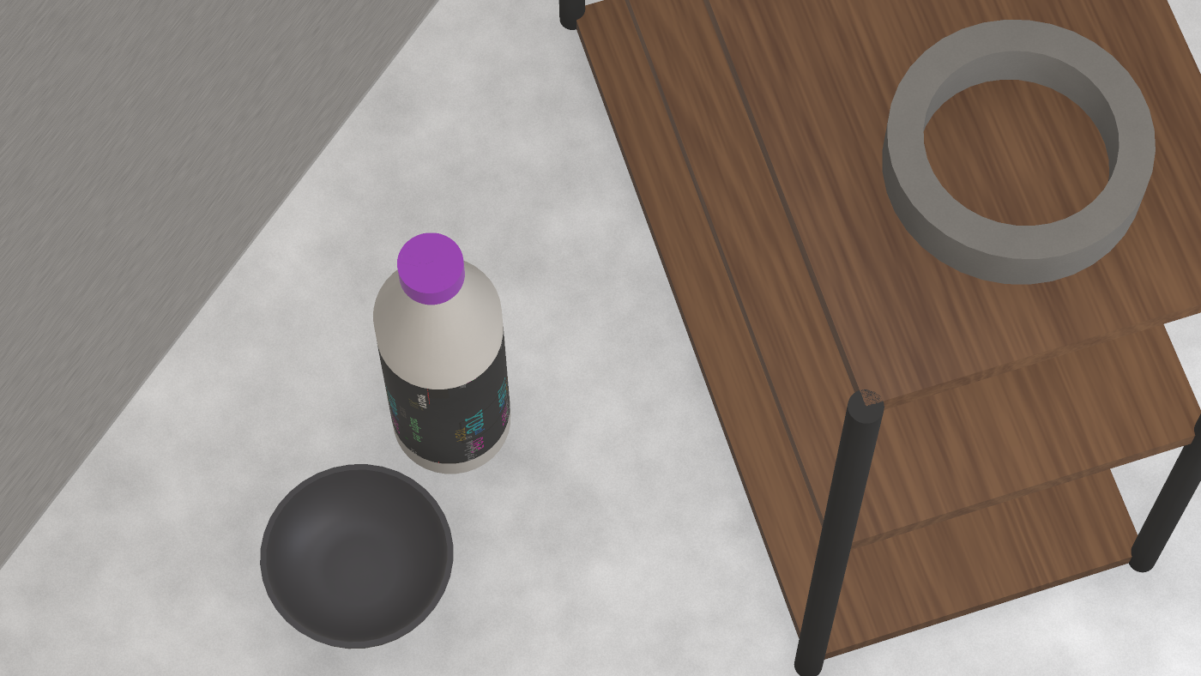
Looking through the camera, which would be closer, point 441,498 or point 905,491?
point 905,491

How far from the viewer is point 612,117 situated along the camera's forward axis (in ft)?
5.059

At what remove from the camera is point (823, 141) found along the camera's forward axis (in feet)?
3.798

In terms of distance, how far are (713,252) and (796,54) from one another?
0.346 m

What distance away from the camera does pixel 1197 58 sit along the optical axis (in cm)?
156.6

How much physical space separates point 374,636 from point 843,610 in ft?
0.759

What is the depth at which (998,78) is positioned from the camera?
1167mm

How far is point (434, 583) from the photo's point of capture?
143.6 cm

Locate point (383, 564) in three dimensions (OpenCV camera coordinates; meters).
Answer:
(-0.109, 0.113, 1.453)

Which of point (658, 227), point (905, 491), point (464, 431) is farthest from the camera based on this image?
point (658, 227)

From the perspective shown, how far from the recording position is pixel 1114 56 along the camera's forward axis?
1.172 metres

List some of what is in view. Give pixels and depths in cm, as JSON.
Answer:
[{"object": "bowl", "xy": [356, 556], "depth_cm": 145.4}]

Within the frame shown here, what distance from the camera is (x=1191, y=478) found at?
1.328 m

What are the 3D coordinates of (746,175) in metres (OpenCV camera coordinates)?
(0.067, -0.075, 1.340)

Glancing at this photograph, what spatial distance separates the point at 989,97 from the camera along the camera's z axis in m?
1.165

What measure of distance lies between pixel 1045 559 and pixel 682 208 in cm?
26.3

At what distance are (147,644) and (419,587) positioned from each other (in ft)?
0.452

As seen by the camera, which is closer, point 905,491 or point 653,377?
point 905,491
